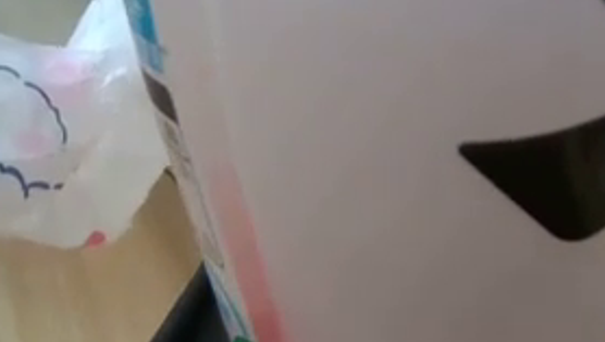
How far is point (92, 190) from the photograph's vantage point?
343 mm

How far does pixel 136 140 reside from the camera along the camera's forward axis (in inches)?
13.79

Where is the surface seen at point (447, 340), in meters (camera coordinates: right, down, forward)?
(0.013, 0.015, 0.062)

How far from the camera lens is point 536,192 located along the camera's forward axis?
54mm

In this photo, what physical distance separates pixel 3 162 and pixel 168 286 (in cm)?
20.7

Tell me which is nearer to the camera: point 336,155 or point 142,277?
point 336,155

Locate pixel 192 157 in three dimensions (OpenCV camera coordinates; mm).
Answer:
(-9, -1, 64)

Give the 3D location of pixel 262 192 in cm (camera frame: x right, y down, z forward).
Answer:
(-0.3, 0.2, 6.0)

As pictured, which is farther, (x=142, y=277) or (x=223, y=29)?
(x=142, y=277)

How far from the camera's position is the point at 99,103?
32.8cm

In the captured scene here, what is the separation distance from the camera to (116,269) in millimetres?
453

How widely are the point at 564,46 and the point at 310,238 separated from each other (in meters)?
0.025

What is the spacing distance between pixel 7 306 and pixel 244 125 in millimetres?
314

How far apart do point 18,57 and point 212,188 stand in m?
0.270

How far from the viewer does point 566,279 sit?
5.8cm

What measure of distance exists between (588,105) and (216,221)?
3.3 centimetres

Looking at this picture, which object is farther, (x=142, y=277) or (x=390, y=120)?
(x=142, y=277)

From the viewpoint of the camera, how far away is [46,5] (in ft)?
1.421

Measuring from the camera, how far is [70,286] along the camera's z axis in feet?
1.291

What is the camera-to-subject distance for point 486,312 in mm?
60
